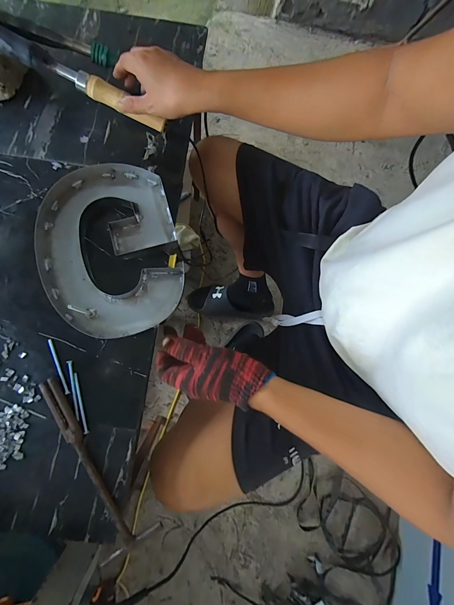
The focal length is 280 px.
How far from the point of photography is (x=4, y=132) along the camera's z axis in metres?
0.416

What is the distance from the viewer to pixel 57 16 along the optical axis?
468 millimetres

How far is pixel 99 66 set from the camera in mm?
418

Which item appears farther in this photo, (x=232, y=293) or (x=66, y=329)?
(x=232, y=293)

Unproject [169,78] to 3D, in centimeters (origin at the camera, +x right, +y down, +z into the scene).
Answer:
(-7.4, -28.7, 33.9)

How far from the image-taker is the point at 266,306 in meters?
0.940

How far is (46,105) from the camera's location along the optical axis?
0.426 metres

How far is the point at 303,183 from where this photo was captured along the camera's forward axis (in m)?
0.524

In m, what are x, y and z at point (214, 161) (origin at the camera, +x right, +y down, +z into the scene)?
(-0.027, -0.291, 0.558)

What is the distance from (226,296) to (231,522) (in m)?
0.674

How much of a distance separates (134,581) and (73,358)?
85.5 centimetres

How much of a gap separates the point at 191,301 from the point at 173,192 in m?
0.565

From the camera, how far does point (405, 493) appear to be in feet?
1.032

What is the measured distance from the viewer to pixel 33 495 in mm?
350

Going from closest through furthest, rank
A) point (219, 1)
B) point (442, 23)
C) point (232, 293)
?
point (232, 293) < point (442, 23) < point (219, 1)

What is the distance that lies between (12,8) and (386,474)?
931 millimetres

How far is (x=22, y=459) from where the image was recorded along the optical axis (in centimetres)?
35.5

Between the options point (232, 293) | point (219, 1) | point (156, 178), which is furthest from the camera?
point (219, 1)

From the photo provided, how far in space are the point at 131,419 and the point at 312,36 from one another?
70.16 inches

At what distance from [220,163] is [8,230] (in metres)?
0.389

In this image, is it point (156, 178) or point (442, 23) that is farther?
point (442, 23)

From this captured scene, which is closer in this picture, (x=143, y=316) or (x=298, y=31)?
(x=143, y=316)

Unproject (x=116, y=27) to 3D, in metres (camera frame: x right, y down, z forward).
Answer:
(-0.204, -0.509, 0.475)
